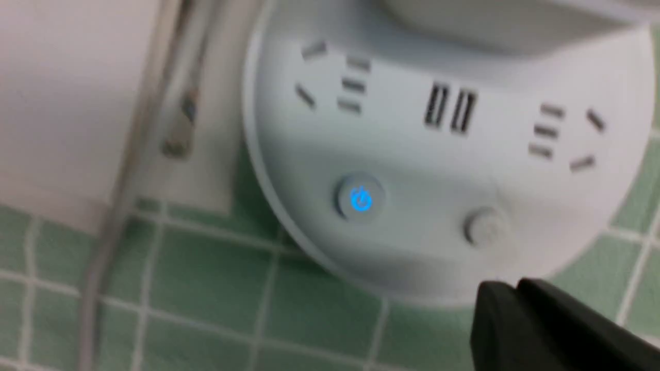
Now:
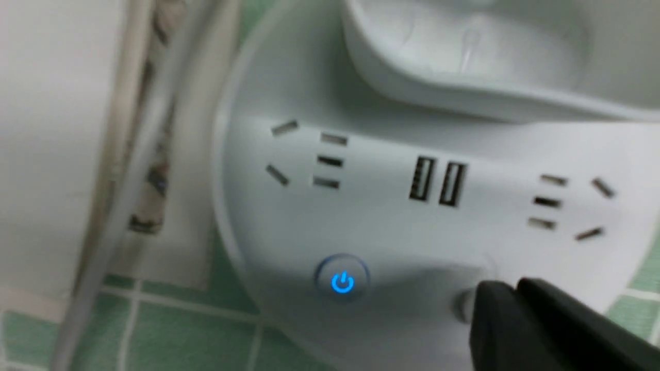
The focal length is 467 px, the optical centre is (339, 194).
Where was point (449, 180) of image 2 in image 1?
[460, 108]
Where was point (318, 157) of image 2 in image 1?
[343, 81]
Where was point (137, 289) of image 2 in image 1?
[164, 213]
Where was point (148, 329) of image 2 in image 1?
[172, 251]
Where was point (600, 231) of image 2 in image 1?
[592, 161]
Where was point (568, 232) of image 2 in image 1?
[563, 161]
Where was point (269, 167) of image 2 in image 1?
[298, 88]
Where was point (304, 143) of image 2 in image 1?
[330, 67]
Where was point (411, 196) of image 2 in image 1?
[426, 120]
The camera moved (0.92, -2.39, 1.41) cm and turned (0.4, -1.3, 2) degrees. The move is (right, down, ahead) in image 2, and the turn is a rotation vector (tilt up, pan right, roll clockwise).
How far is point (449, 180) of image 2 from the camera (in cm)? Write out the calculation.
In image 1: (460, 108)
Lens distortion: small
Corrected for the turn = (460, 108) rotated by (-0.4, 1.3, -2) degrees = (468, 106)
Shift in y = 106 - 180 = -74 px
Pixels from centre = 106 - 194 = -88 px
Depth = (focal length × move down - pixels from centre × move ahead) / shift = (467 × (-2.39) - (-88) × 1.41) / (-74) = (-1116.13 - (-124.08)) / (-74) = -992.05 / (-74) = 13.4 cm
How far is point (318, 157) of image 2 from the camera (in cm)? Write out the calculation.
In image 1: (343, 81)
Lens distortion: small
Corrected for the turn = (343, 81) rotated by (-0.4, 1.3, -2) degrees = (350, 84)
Shift in y = 84 - 157 = -73 px
Pixels from centre = 84 - 194 = -110 px
Depth = (focal length × move down - pixels from centre × move ahead) / shift = (467 × (-2.39) - (-110) × 1.41) / (-73) = (-1116.13 - (-155.1)) / (-73) = -961.03 / (-73) = 13.2 cm
